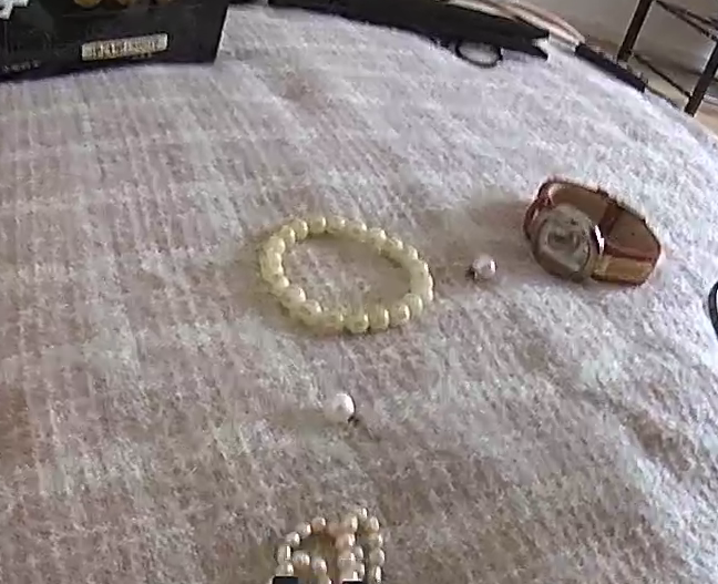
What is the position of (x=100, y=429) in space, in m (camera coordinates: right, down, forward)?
(-0.066, 0.034, 0.164)

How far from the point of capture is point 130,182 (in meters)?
0.253

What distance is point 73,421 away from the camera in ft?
0.537

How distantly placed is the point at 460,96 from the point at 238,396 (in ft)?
0.907

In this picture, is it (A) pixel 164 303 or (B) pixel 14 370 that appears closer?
(B) pixel 14 370

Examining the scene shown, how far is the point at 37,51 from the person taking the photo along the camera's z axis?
0.305 meters

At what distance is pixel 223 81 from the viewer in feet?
1.117

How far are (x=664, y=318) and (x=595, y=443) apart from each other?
93 mm

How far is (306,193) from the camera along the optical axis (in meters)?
0.271

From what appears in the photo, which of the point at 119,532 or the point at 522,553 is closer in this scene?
the point at 119,532

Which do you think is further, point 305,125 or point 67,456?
point 305,125

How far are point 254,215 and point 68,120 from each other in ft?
0.354

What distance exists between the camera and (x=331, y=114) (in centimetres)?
33.3

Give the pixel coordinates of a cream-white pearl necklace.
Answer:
[337, 554]

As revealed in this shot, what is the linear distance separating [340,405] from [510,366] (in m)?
0.066

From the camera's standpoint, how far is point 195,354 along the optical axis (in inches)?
7.52

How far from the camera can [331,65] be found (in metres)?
0.388

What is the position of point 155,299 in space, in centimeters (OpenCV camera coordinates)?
(-6.2, 0.1, 20.5)
